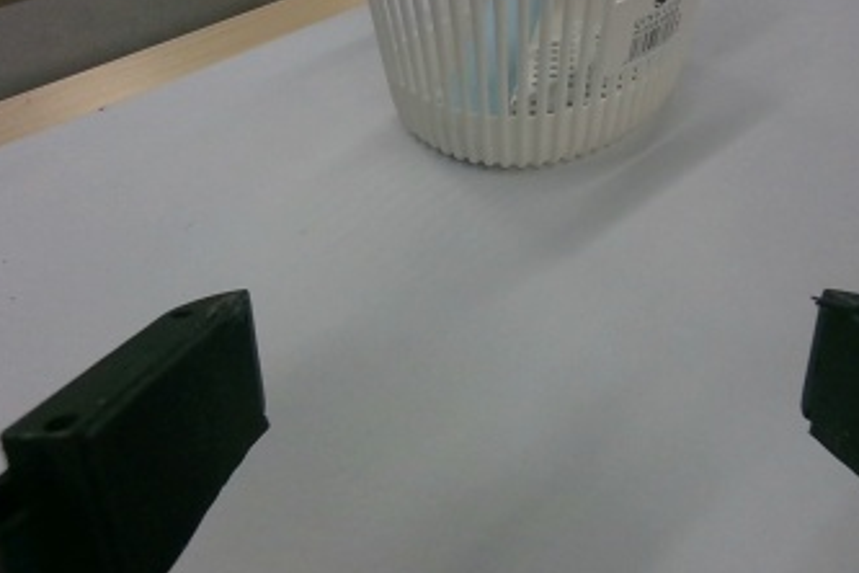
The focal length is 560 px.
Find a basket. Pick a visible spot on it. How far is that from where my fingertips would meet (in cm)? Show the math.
Where the fingertips would meet: at (535, 306), depth ≈ 11.4 cm
Basket: at (540, 63), depth ≈ 20.8 cm
Ahead = object depth - fingertip depth = 20.8 - 11.4 = 9.4 cm
Right of the fingertips ≈ 1.0 cm
Down from the fingertips ≈ -8.4 cm
Total distance = sqrt(ahead^2 + right^2 + down^2) = sqrt(9.4^2 + 1.0^2 + (-8.4)^2) = 12.6 cm
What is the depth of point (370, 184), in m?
0.260
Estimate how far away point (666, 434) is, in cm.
17.7
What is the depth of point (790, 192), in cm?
24.4
